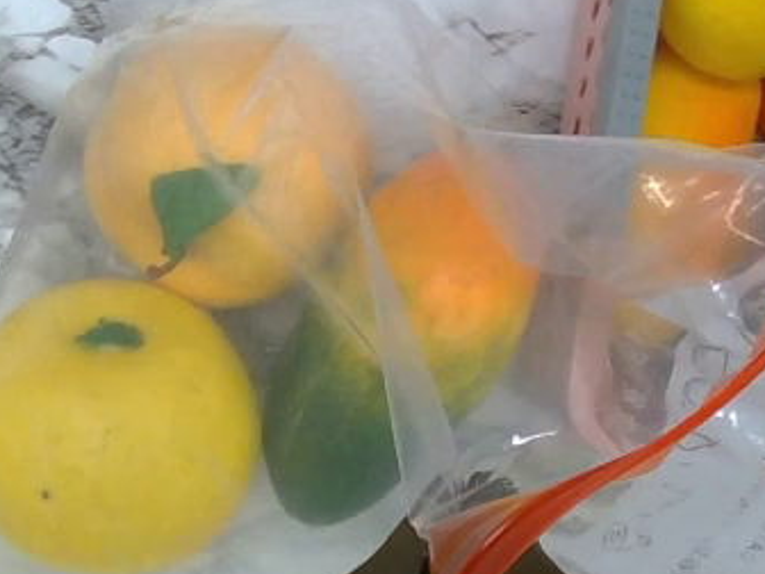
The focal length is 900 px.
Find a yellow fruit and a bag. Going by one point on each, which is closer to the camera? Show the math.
Yellow fruit: at (105, 415), depth ≈ 21.9 cm
Bag: at (308, 304), depth ≈ 26.0 cm
Comparison: 21.9 < 26.0
Answer: yellow fruit
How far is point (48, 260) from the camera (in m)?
0.274
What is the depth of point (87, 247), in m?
0.271
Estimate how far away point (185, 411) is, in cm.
22.9
